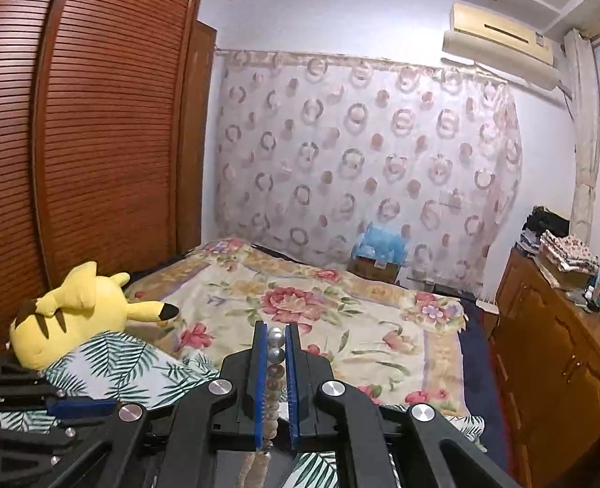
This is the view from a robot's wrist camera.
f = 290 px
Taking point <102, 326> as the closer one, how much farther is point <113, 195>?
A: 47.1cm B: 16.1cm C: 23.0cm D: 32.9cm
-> D
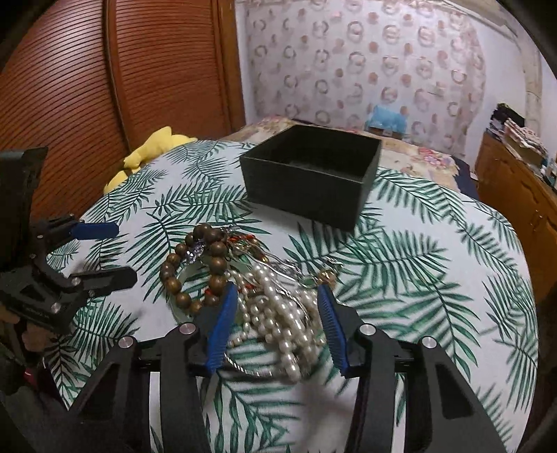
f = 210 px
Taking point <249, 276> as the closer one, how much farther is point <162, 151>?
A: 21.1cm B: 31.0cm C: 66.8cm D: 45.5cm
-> D
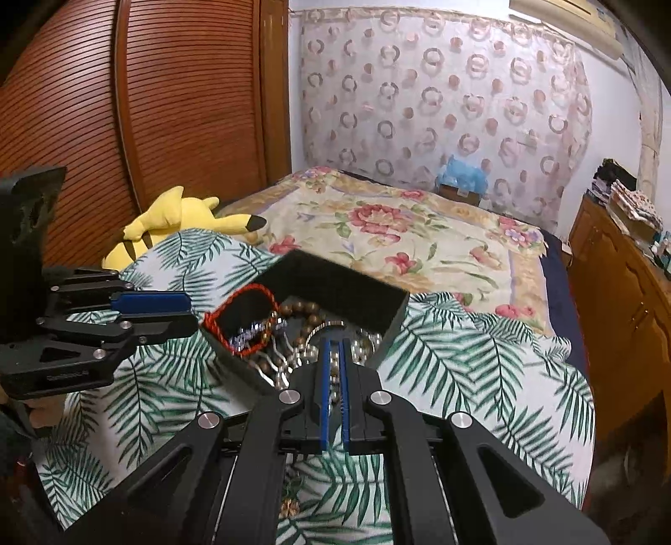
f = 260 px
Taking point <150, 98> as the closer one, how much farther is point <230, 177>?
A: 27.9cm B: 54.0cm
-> B
